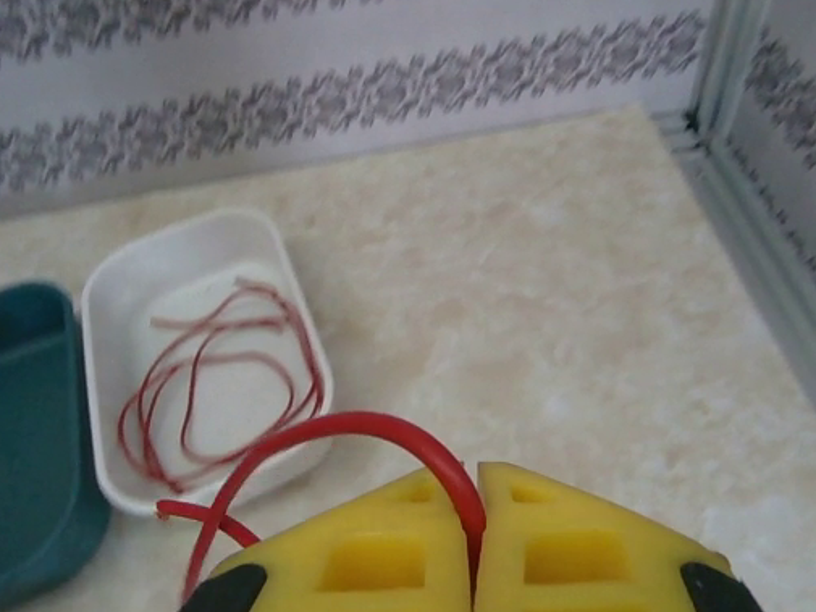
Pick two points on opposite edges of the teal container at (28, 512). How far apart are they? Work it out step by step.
Actual size ≈ 24.0 cm
Edges: (26, 285), (26, 598)
Size in pixels = 598 − 285 = 313 px
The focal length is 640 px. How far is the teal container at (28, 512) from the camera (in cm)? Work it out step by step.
Distance = focal length × actual size / size in pixels = 640 × 24.0 / 313 = 49.1 cm
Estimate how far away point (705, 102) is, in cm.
68.3
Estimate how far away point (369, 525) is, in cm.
7.2
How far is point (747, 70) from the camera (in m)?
0.635
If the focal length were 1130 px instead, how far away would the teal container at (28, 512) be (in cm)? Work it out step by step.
Distance = focal length × actual size / size in pixels = 1130 × 24.0 / 313 = 86.6 cm
